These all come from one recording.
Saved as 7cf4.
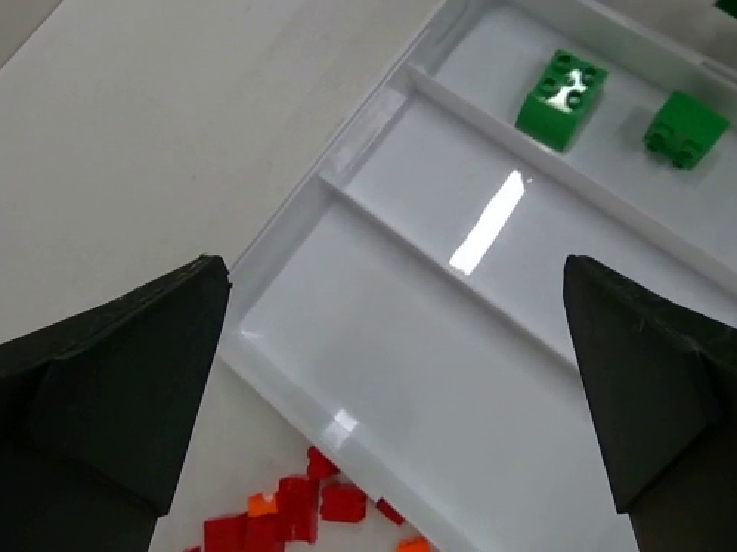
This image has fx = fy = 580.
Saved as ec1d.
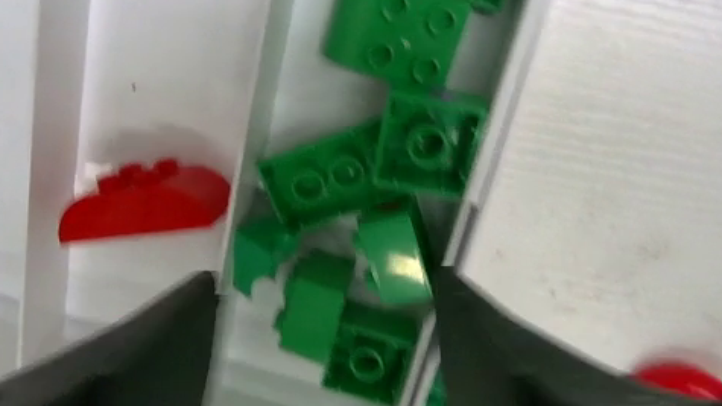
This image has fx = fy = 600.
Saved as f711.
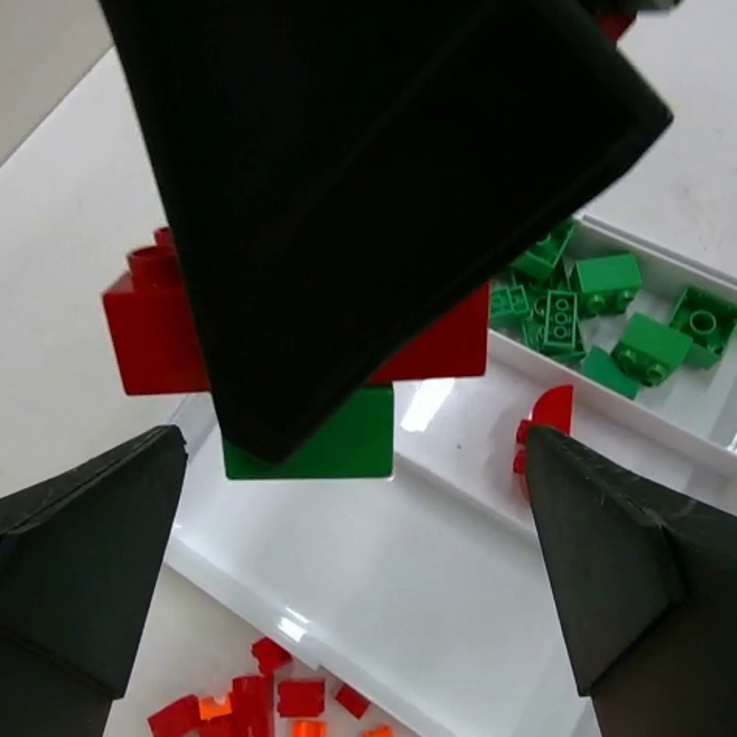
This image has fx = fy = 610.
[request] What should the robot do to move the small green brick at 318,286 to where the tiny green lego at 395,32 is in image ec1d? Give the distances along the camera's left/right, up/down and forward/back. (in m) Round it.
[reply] Right 0.03 m, up 0.09 m, back 0.02 m.
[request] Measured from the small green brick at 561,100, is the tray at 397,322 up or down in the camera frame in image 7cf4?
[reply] Down.
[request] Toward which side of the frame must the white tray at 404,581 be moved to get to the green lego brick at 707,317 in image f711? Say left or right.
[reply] Right.
